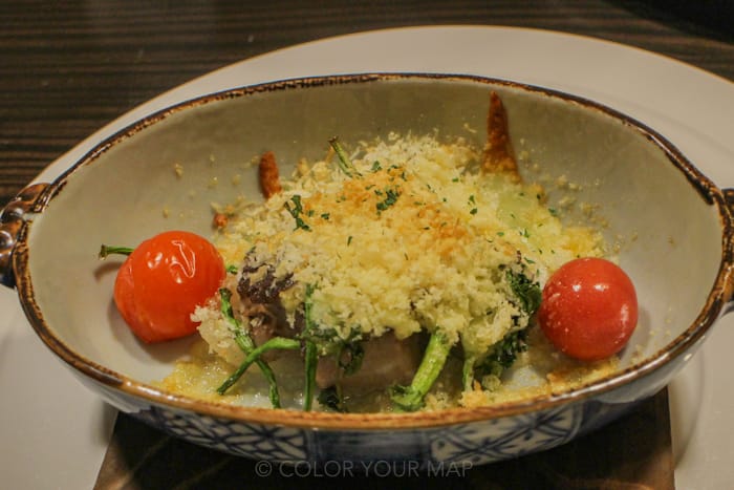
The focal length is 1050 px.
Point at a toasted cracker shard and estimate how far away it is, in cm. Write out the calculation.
Pixel: (498, 141)
Edges: (493, 91), (502, 172)
Apparent size = sqrt((502 - 493)^2 + (172 - 91)^2) = 81 px
Actual size: about 2.3 cm
Distance from the camera = focal length * actual size / apparent size = 1050 * 2.3 / 81 = 29.8 cm
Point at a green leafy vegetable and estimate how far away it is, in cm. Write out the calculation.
Pixel: (309, 349)
Edges: (308, 410), (309, 284)
Apparent size = sqrt((309 - 308)^2 + (410 - 284)^2) = 126 px
Actual size: about 3.0 cm
Distance from the camera = focal length * actual size / apparent size = 1050 * 3.0 / 126 = 25.0 cm
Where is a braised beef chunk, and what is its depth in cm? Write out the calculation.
Pixel: (264, 302)
Edges: (251, 254), (276, 357)
Apparent size = sqrt((276 - 251)^2 + (357 - 254)^2) = 106 px
Actual size: about 2.6 cm
Distance from the camera = focal length * actual size / apparent size = 1050 * 2.6 / 106 = 25.8 cm
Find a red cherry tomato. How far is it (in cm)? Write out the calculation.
Pixel: (167, 284)
Edges: (131, 328), (204, 239)
Apparent size = sqrt((204 - 131)^2 + (328 - 239)^2) = 115 px
Actual size: about 3.0 cm
Distance from the camera = focal length * actual size / apparent size = 1050 * 3.0 / 115 = 27.4 cm
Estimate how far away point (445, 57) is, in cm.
35.7
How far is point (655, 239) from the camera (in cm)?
27.4
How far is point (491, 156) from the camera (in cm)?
30.4
